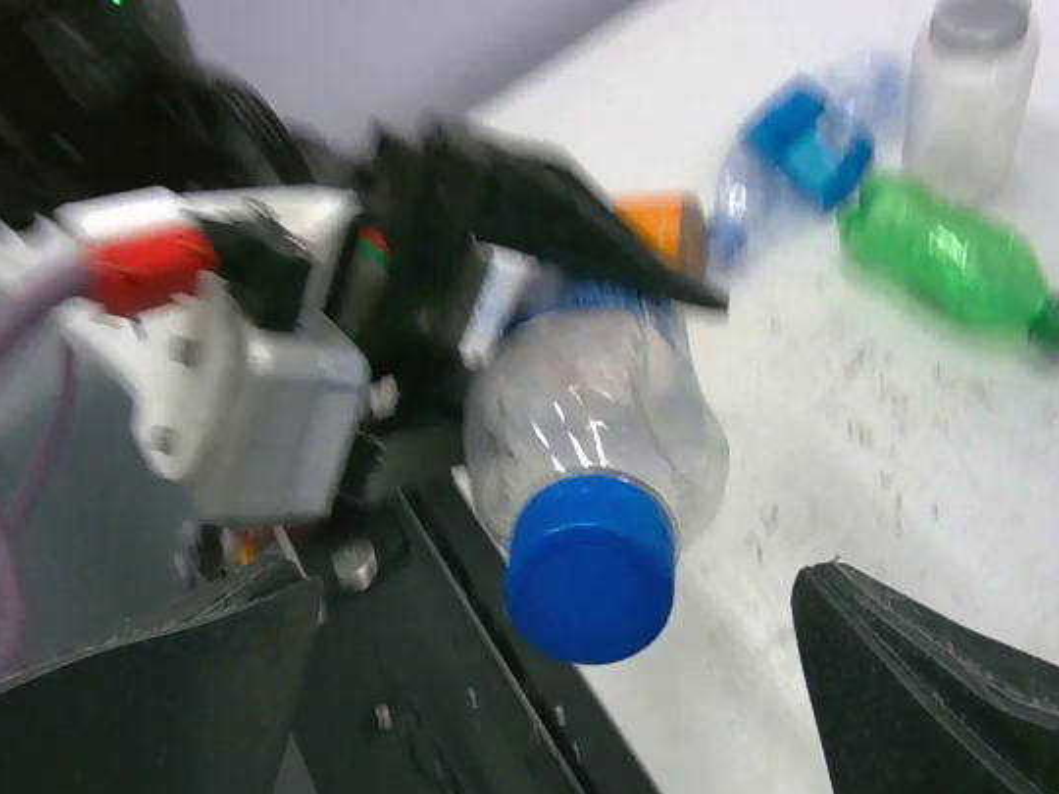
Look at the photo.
Input: Sorting objects by depth in ascending order, with depth measured from the camera, which comes last, the cap seen at (x=595, y=549) or the crushed blue-labelled bottle seen at (x=803, y=151)?
Output: the crushed blue-labelled bottle
Input: Cutting away the image from the bottom up, is the cap seen at (x=595, y=549) gone before the green bottle seen at (x=930, y=244)?
Output: yes
Input: Photographed from the same distance, which would take up more pixels in the image, the green bottle seen at (x=930, y=244) or the cap seen at (x=595, y=549)?
Output: the green bottle
Input: If you wanted to hide one of these under the other, which would go underneath, the green bottle seen at (x=930, y=244) or the cap seen at (x=595, y=549)?
Output: the cap
Input: If the only one of the green bottle seen at (x=930, y=244) and the cap seen at (x=595, y=549) left unmoved is the one nearest the lens, is the green bottle seen at (x=930, y=244) left unmoved?
Output: no
Input: Which way, left or right in the camera view, would the cap seen at (x=595, y=549) need to slide to close the horizontal gap with the crushed blue-labelled bottle seen at (x=803, y=151)?
Output: right
